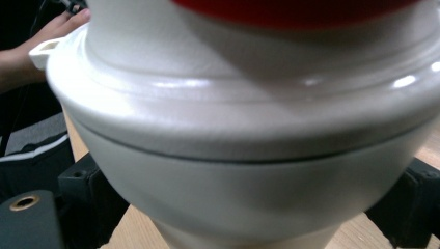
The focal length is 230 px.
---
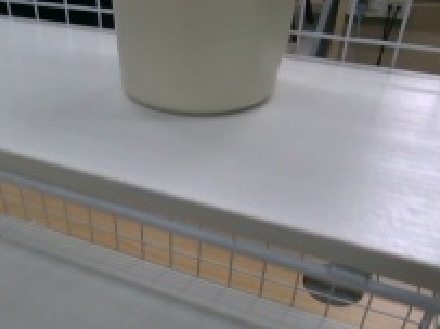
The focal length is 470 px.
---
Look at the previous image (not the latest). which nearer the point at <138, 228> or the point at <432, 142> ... The point at <138, 228>.
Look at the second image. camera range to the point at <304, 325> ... 13.2 inches.
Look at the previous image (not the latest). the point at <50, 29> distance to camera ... 13.9 inches.
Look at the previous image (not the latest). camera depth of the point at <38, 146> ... 11.6 inches.
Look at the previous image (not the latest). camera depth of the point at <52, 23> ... 14.0 inches.
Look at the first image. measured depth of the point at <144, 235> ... 6.4 inches.
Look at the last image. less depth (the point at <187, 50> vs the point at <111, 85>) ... The point at <187, 50>.
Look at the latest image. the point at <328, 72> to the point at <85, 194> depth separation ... 3.5 inches.
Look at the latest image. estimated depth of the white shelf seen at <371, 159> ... 6.6 inches.
